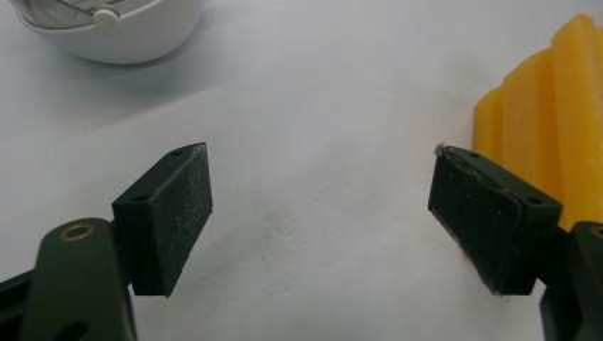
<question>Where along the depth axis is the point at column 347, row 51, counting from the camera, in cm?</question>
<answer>20.4 centimetres.</answer>
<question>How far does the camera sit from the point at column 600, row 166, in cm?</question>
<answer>10.4 centimetres.</answer>
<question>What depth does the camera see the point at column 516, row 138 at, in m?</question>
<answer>0.148 metres.</answer>
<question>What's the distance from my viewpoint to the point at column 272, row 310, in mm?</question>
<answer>130 millimetres.</answer>
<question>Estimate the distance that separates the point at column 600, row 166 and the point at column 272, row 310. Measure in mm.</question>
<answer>132 millimetres.</answer>
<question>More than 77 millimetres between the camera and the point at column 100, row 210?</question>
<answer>Yes.</answer>
